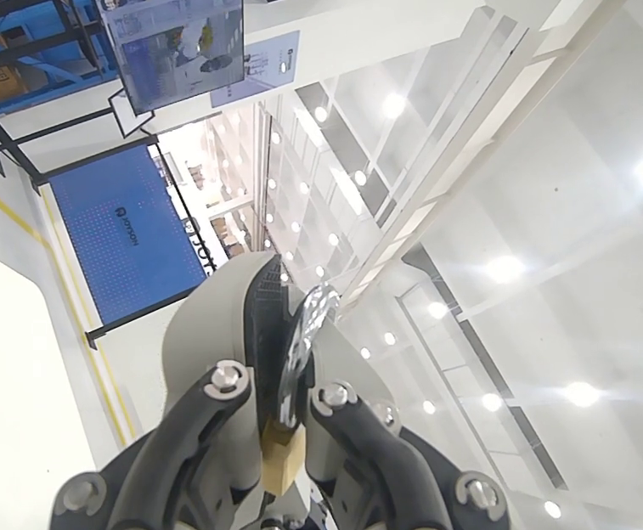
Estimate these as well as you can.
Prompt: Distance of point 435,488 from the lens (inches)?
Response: I'd estimate 2.9 in.

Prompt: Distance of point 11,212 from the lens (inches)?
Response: I'd estimate 99.6 in.

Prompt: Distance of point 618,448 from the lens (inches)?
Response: I'd estimate 189.7 in.

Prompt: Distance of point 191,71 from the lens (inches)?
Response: I'd estimate 102.6 in.

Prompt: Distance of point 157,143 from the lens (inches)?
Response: I'd estimate 141.0 in.

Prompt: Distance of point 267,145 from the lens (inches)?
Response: I'd estimate 245.7 in.

